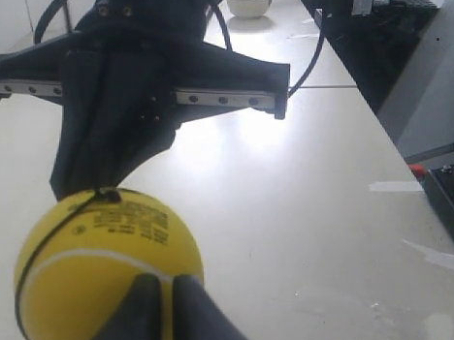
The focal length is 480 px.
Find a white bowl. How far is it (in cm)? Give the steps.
Pixel: (250, 8)
Edges: (228, 3), (271, 3)
Span in the image = 271 - 228 = 43 px
True span ≈ 10.4 cm
Distance from the camera = focal length · true span / span in the image = 480 · 10.4 / 43 = 116.1 cm
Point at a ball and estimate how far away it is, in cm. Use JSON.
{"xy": [76, 271], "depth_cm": 12.1}
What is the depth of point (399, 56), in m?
1.188
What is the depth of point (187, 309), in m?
0.093
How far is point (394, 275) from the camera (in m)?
0.423
